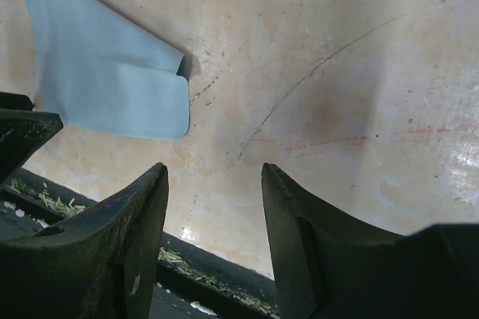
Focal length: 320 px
[request] Left or right: where is the light blue cloth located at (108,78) relative to the jaws?
[reply] left
[request] How far does the hand need to go straight ahead to be even with the light blue cloth?
[reply] about 7.7 cm
